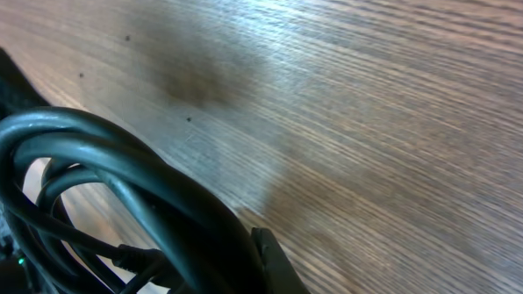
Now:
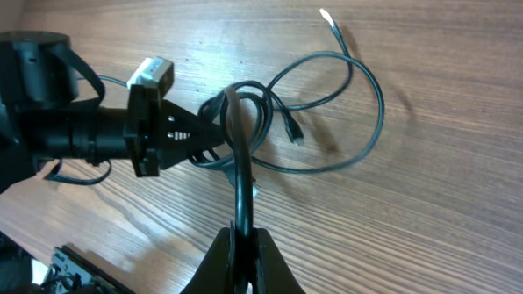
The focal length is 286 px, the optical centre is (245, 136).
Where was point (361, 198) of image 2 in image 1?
[385, 249]
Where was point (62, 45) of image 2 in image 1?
moved
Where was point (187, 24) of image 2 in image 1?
out of view
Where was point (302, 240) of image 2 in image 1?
hidden
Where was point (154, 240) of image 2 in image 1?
[80, 213]
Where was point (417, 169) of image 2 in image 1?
out of view
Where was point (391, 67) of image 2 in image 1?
out of view
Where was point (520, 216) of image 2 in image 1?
out of view
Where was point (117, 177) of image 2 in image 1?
hidden
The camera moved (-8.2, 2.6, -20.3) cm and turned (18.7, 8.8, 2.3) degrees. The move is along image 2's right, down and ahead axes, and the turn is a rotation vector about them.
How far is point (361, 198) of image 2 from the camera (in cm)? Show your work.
In image 1: (385, 249)
Lens distortion: small
Corrected for the turn = (385, 249) rotated by (-18.7, -8.8, -2.3) degrees = (363, 358)
Shift in y = 358 - 198 = 160 px
Pixels from centre = 358 - 136 = 222 px
Depth = (focal length * move down - pixels from centre * move ahead) / shift = (286 * 2.6 - 222 * (-20.3)) / 160 = (743.6 - (-4506.6)) / 160 = 5250.2 / 160 = 32.8 cm
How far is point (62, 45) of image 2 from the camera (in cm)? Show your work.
In image 1: it moved, so can't triangulate
Estimated depth: about 25.3 cm
